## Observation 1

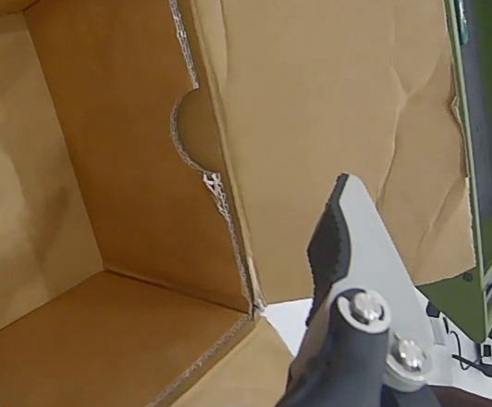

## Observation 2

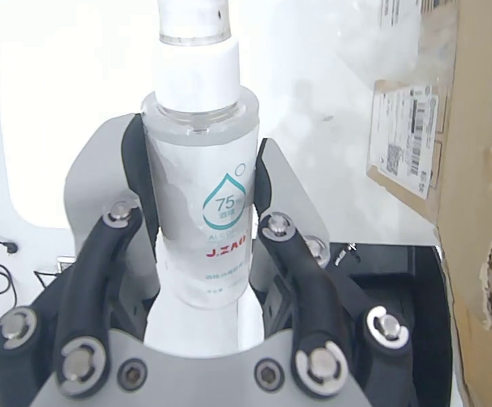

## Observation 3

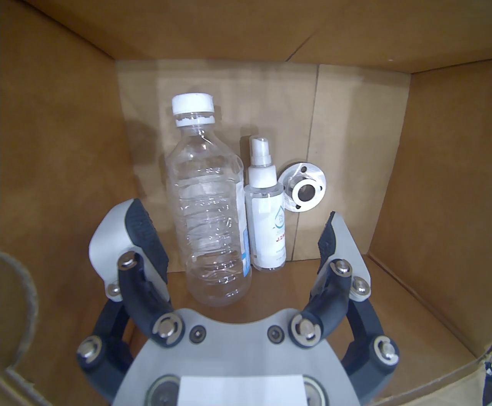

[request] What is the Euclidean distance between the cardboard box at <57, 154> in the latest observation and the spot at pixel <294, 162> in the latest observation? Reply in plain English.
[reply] approx 194 millimetres
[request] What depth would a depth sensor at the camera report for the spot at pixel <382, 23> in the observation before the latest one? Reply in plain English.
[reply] Its depth is about 309 millimetres.
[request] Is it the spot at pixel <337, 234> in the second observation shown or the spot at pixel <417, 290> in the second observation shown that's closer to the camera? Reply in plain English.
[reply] The spot at pixel <337, 234> in the second observation shown is nearer the lens.
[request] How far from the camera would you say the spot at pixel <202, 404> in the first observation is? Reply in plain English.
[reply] I'd say 237 millimetres.
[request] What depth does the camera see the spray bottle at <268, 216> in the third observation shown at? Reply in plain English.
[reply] I'd estimate 178 millimetres.
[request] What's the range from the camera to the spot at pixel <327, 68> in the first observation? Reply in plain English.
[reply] Depth: 236 millimetres.
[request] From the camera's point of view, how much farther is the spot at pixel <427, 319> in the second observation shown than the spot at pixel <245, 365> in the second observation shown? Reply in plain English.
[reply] The gap is 713 millimetres.
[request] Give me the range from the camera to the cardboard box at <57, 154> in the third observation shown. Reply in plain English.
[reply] Roughly 97 millimetres from the viewpoint.
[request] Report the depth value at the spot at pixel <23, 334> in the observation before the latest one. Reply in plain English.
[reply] The camera is 69 millimetres from the spot at pixel <23, 334> in the observation before the latest one.
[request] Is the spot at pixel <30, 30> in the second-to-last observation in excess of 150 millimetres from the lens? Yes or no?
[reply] yes
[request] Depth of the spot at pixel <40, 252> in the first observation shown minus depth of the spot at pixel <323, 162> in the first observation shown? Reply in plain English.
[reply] It's 44 millimetres deeper.
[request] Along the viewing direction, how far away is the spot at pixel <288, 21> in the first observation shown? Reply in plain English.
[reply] Somewhere near 228 millimetres.
